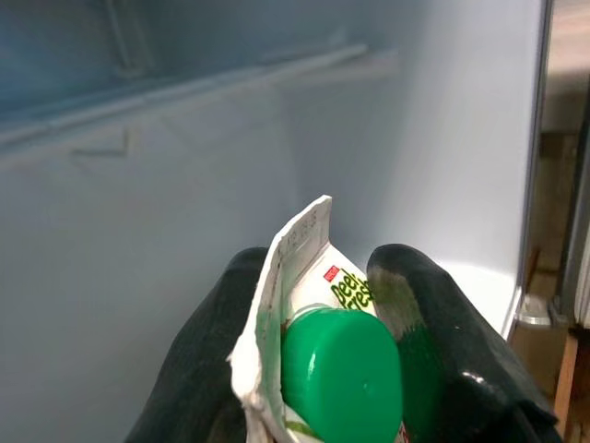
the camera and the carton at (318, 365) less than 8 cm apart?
Yes.
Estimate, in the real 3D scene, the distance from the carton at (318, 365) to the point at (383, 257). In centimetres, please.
3.5 cm.
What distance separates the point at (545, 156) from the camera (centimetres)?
23.7 cm.
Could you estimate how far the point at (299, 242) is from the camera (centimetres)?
9.3 cm.
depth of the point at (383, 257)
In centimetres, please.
9.0 cm.
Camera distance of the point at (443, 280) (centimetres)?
7.3 cm.
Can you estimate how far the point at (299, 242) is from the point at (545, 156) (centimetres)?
21.8 cm.
